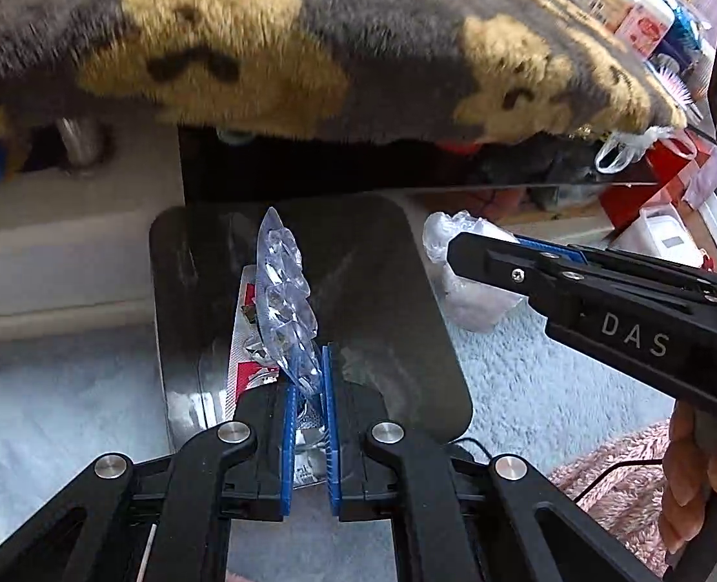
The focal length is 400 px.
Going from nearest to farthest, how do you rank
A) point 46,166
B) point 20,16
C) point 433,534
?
1. point 433,534
2. point 20,16
3. point 46,166

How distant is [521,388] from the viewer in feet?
1.863

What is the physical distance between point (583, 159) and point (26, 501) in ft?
2.824

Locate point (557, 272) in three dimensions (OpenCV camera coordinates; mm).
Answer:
(62, -4, 113)

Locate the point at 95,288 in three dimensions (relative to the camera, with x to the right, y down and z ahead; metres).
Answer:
(-0.246, 0.003, 0.316)

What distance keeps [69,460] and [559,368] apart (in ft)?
2.347

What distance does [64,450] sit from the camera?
32.5 cm

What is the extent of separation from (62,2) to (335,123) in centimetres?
15.0

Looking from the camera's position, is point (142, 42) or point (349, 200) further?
point (349, 200)

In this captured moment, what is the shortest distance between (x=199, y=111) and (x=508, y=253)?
14.8 centimetres

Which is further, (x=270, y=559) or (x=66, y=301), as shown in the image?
(x=270, y=559)

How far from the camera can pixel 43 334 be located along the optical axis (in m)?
0.358

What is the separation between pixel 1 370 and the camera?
0.322m

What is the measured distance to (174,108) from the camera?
0.152 m

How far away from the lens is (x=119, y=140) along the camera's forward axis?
0.257 metres

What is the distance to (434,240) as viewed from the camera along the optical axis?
0.175 meters

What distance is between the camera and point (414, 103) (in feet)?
0.658

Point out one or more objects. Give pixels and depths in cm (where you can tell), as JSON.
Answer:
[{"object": "grey bear-print blanket", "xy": [215, 8], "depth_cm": 11.8}, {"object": "empty clear blister pack", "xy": [284, 291]}, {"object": "black trash bin", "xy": [414, 305], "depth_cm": 28.1}]
